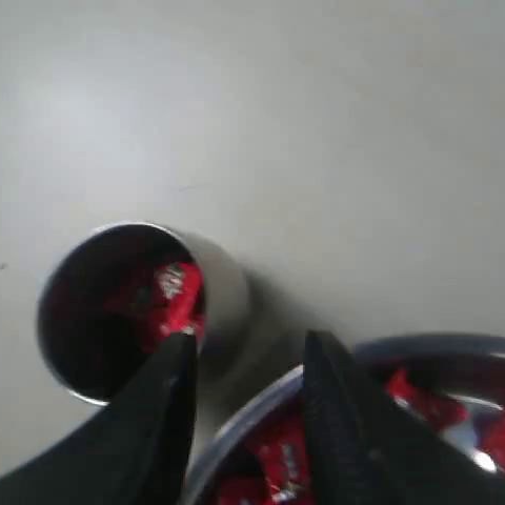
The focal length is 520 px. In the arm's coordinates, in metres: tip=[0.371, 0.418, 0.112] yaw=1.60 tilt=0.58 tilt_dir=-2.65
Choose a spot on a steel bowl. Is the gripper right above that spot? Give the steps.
Steel bowl: pixel (476, 368)
Spot straight below the gripper: (320, 341)
Gap right in the image ~ 0.063 m
Gap up in the image ~ -0.007 m
Image right, in the arm's axes = (cos(yaw), sin(yaw)) = (cos(1.60), sin(1.60)) = (-0.029, 1.000)
Image up, in the arm's axes = (-sin(yaw), cos(yaw)) = (-1.000, -0.029)
Move = gap right * image right + gap up * image up = 0.063 * (-0.029, 1.000) + (-0.007) * (-1.000, -0.029) = (0.005, 0.063) m
New position = tip + move = (0.371, 0.418) + (0.005, 0.063) = (0.376, 0.481) m
Distance to move = sqrt(0.005**2 + 0.063**2) = 0.063 m
Lined up (within 0.02 m)? 0.063 >= 0.02, so no
